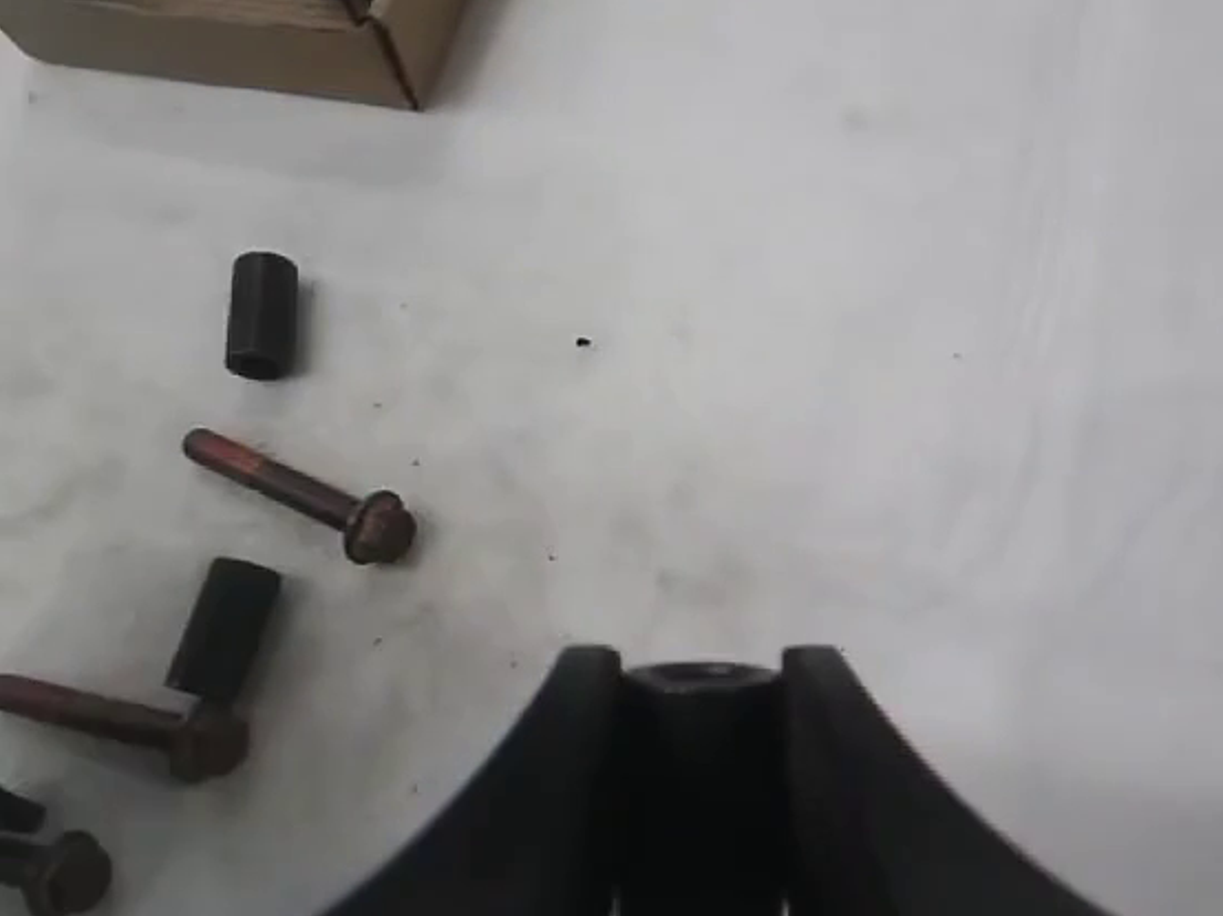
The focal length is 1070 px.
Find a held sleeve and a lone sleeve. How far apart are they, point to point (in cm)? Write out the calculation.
Held sleeve: at (700, 808), depth ≈ 10.2 cm
Lone sleeve: at (261, 312), depth ≈ 31.2 cm
Difference across the image ≈ 14.4 cm
Depth difference = 31.2 − 10.2 = 21.0 cm
Total distance = √(difference across the image² + depth difference²) = √(14.4² + 21.0²) = 25.5 cm
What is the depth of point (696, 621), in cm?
27.6
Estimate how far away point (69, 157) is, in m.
0.365
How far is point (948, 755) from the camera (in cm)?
25.6
